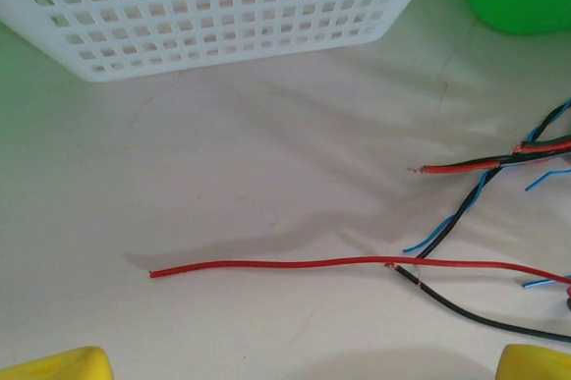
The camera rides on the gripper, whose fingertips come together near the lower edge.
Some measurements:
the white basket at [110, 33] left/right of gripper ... left
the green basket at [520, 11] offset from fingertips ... right 0.137 m, up 0.087 m, forward 0.205 m
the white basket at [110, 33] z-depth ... 0.178 m
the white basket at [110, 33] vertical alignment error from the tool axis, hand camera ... up 0.074 m
